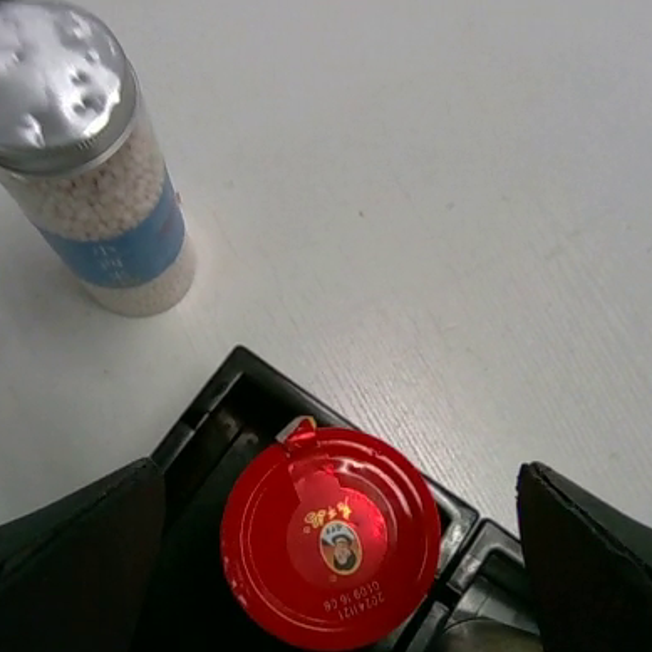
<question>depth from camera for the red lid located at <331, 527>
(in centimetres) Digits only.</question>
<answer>19.4</answer>
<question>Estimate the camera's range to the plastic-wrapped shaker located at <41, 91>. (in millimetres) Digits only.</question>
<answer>203</answer>
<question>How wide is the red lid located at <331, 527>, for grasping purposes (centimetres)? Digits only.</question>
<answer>6.4</answer>
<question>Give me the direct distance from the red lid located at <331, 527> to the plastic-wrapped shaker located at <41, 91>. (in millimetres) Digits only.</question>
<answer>162</answer>
